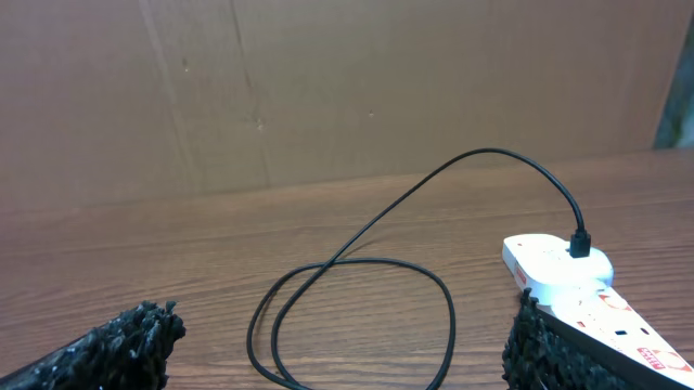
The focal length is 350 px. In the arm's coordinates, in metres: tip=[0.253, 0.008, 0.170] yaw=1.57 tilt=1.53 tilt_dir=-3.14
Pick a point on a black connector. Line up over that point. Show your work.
Black connector: pixel (579, 248)
Spot straight below the gripper: below the picture
Gap right in the picture: about 0.178 m
Gap up in the picture: about 0.165 m
Picture right, in the arm's axes = (cos(yaw), sin(yaw)) = (cos(1.57), sin(1.57)) = (0.001, 1.000)
Picture up, in the arm's axes = (-sin(yaw), cos(yaw)) = (-1.000, 0.001)
Move = gap right * picture right + gap up * picture up = 0.178 * (0.001, 1.000) + 0.165 * (-1.000, 0.001) = (-0.165, 0.178) m
Goal = tip + move = (0.253, 0.008) + (-0.165, 0.178) = (0.088, 0.186) m
Distance to move = sqrt((-0.165)^2 + 0.178^2) = 0.243 m
Lined up to begin with (within 0.02 m)? 0.243 >= 0.02, so no
